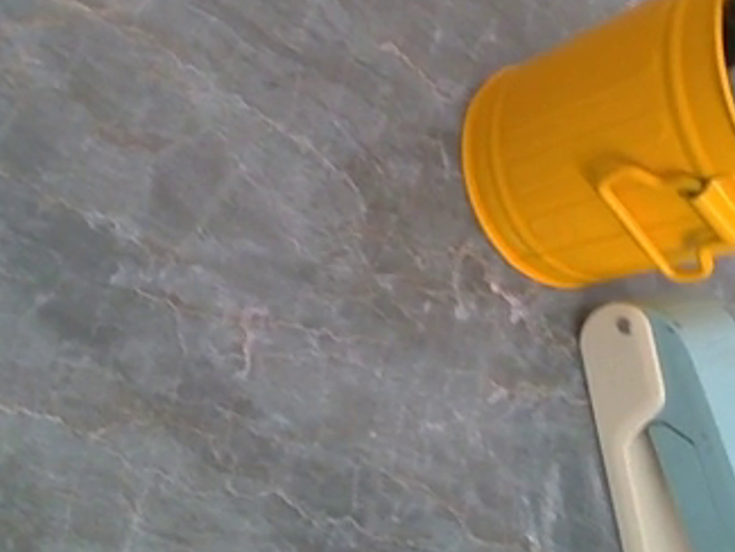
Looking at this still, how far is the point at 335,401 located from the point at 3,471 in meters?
0.103

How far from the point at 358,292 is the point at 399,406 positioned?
40 mm

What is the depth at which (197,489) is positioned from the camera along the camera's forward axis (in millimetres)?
263

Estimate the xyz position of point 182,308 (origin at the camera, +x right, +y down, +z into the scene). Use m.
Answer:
(-0.056, 0.010, 0.268)

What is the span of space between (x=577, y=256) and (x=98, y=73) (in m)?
0.172

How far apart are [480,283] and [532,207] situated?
37 mm

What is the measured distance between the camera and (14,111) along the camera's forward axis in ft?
0.823

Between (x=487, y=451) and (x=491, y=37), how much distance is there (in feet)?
0.530

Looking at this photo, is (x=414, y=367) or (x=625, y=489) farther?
(x=625, y=489)

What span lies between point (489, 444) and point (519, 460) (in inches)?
0.56

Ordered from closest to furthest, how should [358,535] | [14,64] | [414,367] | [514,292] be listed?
1. [14,64]
2. [358,535]
3. [414,367]
4. [514,292]

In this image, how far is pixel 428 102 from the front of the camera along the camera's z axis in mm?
331

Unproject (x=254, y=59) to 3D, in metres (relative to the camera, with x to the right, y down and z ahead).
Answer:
(-0.038, -0.073, 0.295)

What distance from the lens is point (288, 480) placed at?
27.9cm

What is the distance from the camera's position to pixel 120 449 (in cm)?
25.3

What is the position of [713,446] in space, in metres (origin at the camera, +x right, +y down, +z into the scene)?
(0.117, 0.057, 0.308)

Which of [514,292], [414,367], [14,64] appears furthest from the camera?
[514,292]

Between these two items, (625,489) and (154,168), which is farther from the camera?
(625,489)

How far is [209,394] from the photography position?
0.269 m

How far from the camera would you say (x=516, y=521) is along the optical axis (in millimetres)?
322

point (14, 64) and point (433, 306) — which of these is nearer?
point (14, 64)

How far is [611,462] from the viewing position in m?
0.343

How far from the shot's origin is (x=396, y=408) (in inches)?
11.95
